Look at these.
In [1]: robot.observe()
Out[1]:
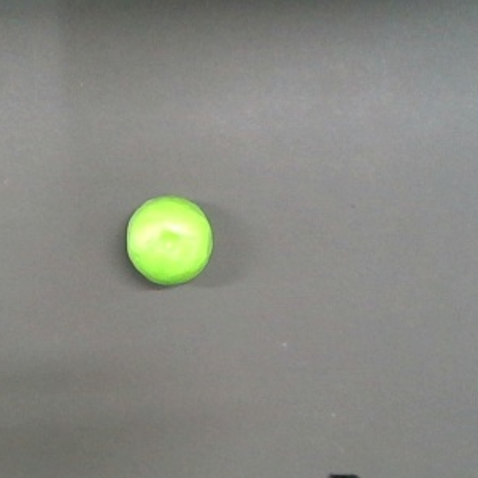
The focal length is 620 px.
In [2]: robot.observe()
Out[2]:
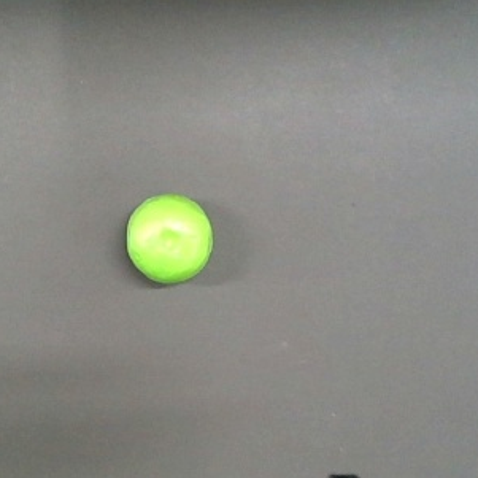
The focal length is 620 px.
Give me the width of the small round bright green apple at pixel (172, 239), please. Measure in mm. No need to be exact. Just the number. 75
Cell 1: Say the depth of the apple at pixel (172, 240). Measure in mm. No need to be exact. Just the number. 518
